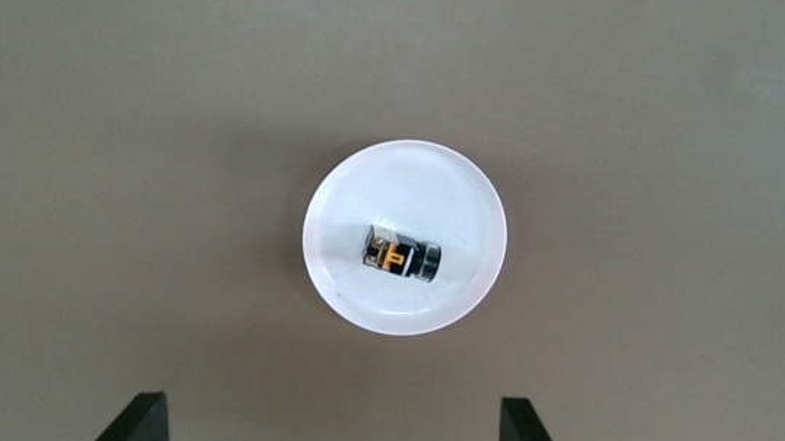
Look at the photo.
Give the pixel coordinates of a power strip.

No power strip in this image.

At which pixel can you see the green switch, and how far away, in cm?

Not found.

